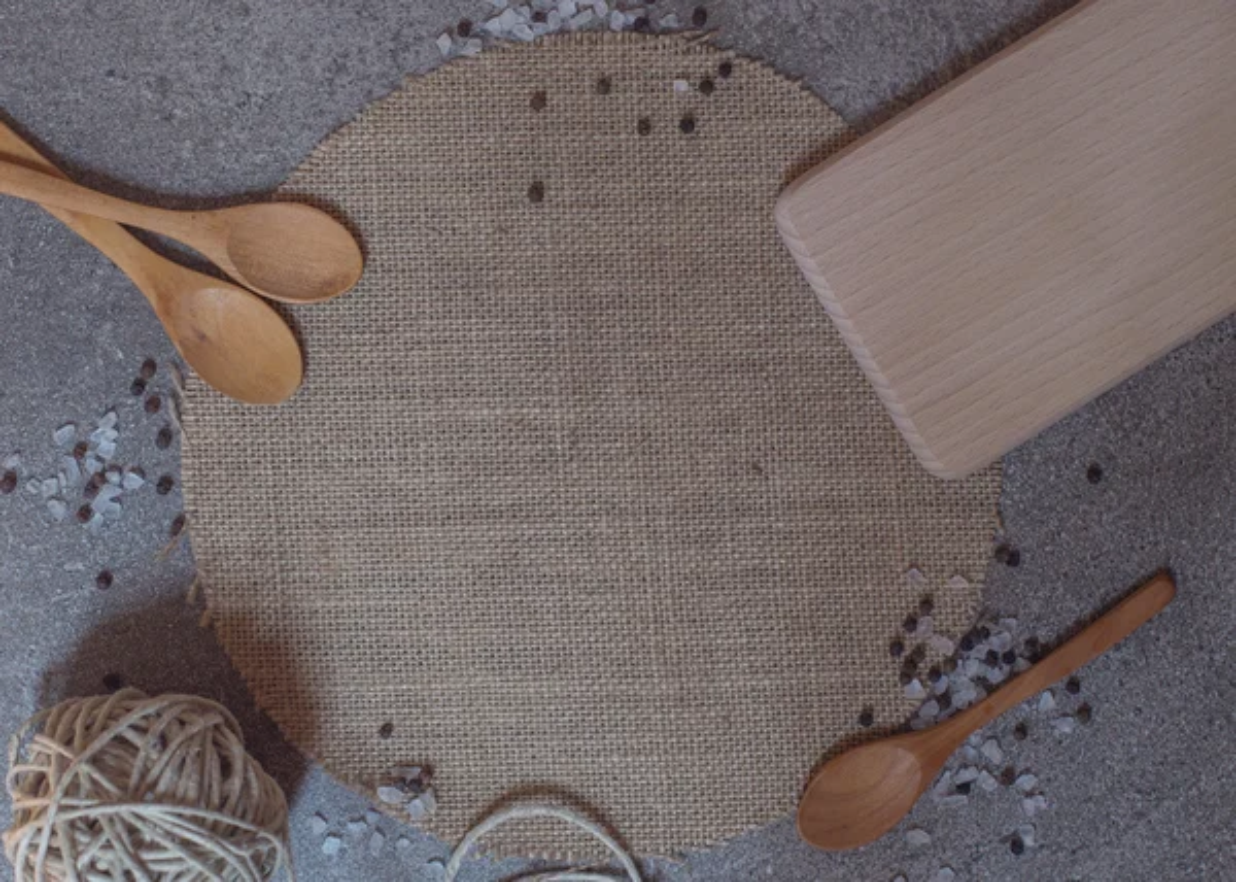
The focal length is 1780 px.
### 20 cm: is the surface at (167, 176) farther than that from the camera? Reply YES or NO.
YES

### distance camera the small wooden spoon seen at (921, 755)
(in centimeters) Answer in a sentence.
The z-distance from the camera to the small wooden spoon seen at (921, 755) is 54.1 cm.

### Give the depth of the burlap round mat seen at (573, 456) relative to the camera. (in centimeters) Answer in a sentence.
The distance between the camera and the burlap round mat seen at (573, 456) comes out to 54.6 cm.

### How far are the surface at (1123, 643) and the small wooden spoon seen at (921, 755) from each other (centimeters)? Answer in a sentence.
The 3D distance between the surface at (1123, 643) and the small wooden spoon seen at (921, 755) comes to 7.3 cm.

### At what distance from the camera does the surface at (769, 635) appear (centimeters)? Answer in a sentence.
The surface at (769, 635) lies at roughly 54.8 cm from the camera.

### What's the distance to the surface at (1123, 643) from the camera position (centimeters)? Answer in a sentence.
Along the camera's viewing axis, the surface at (1123, 643) is 55.1 cm out.

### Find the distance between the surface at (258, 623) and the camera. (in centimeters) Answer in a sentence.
The z-distance from the camera to the surface at (258, 623) is 54.6 cm.

